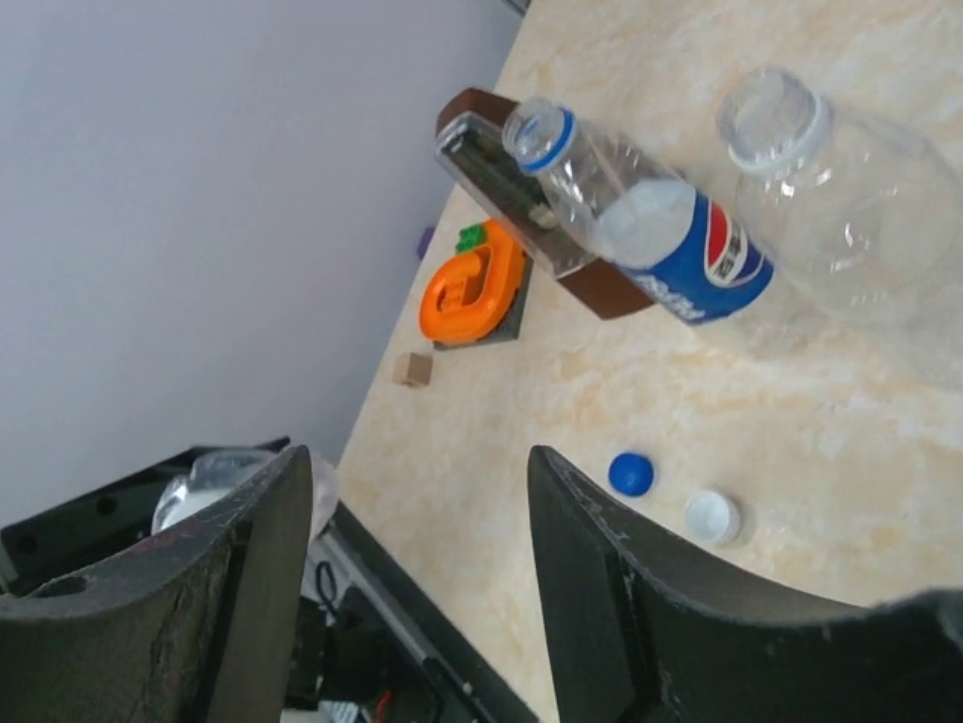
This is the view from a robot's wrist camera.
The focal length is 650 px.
> Moving the white cap near <715, 520> the least distance sideways to touch a side border, which border, left or right, would it touch?
(A) right
(B) left
A
> Is a small leftward camera yaw a good way to centre the blue cap near <631, 473>?
(A) no
(B) yes
A
